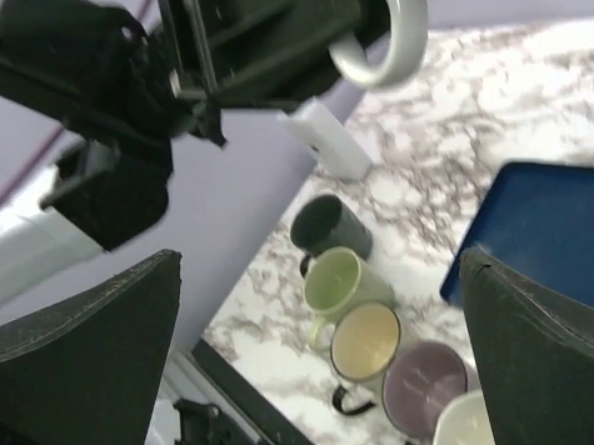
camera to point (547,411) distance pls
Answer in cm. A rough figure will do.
roughly 9 cm
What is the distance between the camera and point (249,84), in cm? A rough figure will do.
roughly 22 cm
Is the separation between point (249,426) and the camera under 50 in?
yep
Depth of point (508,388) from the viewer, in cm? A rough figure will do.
roughly 10 cm
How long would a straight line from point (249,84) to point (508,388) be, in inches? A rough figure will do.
roughly 6 in
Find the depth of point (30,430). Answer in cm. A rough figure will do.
roughly 8 cm
